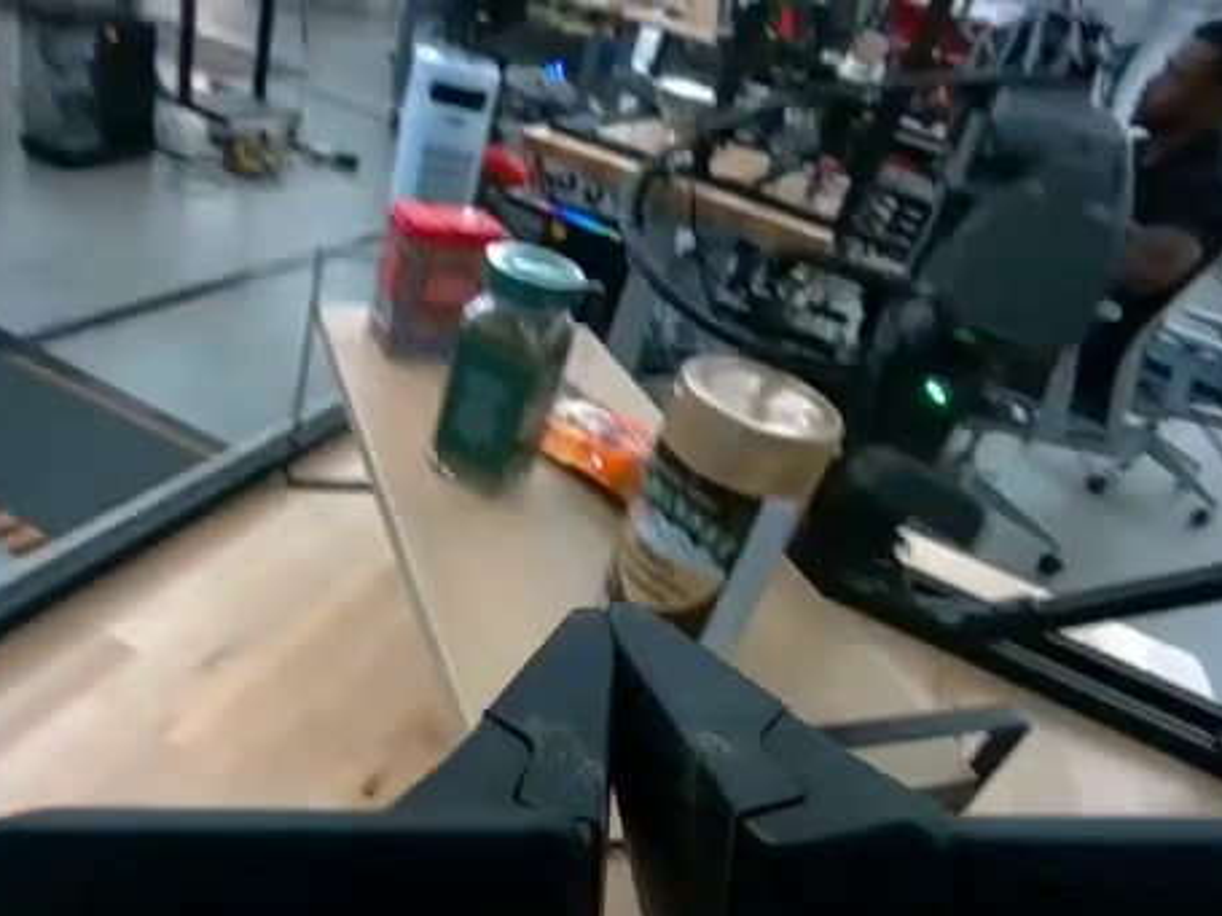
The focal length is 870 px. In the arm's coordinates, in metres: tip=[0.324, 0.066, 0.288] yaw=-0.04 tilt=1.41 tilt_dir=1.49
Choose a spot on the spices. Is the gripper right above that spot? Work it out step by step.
Spices: at (511, 361)
Going straight down, the gripper lands: below the picture
Offset right in the picture ≈ -0.002 m
Offset up in the picture ≈ 0.276 m
Picture right, in the arm's axes = (cos(yaw), sin(yaw)) = (cos(-0.04), sin(-0.04)) = (0.999, -0.040)
Picture up, in the arm's axes = (-sin(yaw), cos(yaw)) = (0.040, 0.999)
Move = offset right · picture right + offset up · picture up = -0.002 · (0.999, -0.040) + 0.276 · (0.040, 0.999) = (0.009, 0.276) m
Target = tip + move = (0.324, 0.066) + (0.009, 0.276) = (0.333, 0.342) m
Length of the move = √(0.009² + 0.276²) = 0.276 m
Lined up (within 0.02 m)? 0.276 ≥ 0.02, so no
